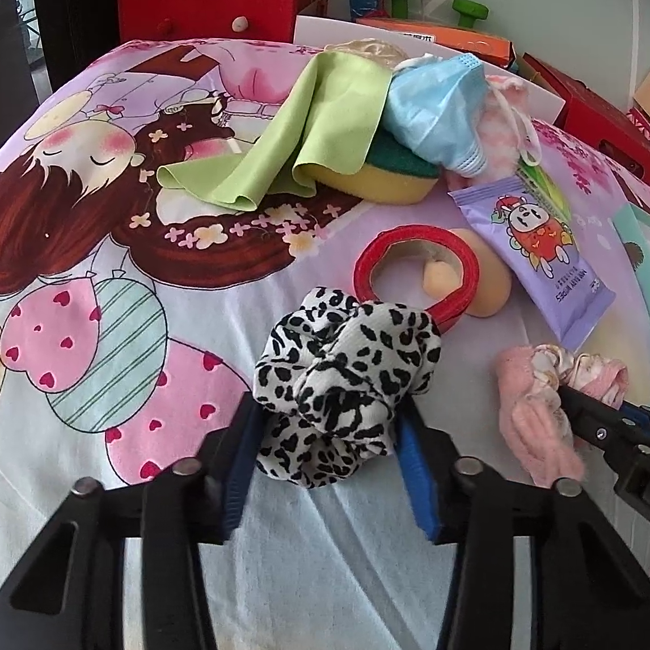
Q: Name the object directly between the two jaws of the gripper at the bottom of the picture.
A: A black-and-white spotted scrunchie
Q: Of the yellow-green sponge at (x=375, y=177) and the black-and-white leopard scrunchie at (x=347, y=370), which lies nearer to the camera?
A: black-and-white leopard scrunchie
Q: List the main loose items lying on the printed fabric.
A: There is a spotted scrunchie, a roll of tape, a green cloth, a sponge, a blue face mask, a purple packet, a beige puff and some pink fabric items.
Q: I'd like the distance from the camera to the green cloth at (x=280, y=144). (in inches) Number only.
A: 6.4
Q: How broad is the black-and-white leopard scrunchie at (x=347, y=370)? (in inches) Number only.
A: 1.8
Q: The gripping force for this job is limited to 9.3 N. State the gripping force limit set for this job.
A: The gripping force limit is 9.3 N.
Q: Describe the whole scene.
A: A black gripper with blue inner pads is positioned around a black-and-white spotted scrunchie on a fabric surface printed with a cartoon girl and balloons. Behind the scrunchie are a red tape roll, a beige puff, a purple packet and a pile with a green cloth, a sponge and a blue face mask. Red and orange boxes stand in the background, and part of another black gripper shows at the right edge.
